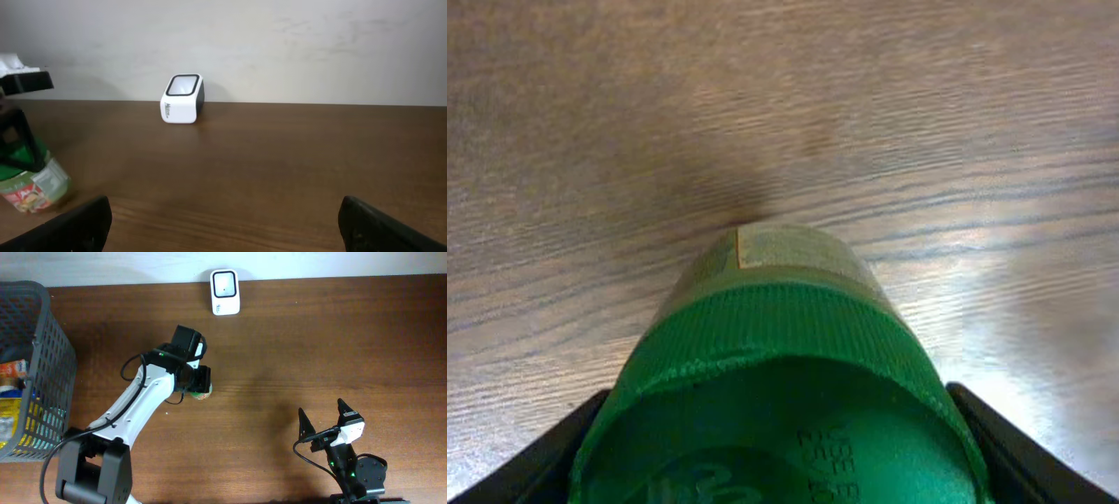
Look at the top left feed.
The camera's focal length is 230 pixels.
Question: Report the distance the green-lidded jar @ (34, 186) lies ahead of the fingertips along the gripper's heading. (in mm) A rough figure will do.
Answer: 154 mm

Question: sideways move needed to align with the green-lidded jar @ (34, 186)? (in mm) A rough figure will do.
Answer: left by 239 mm

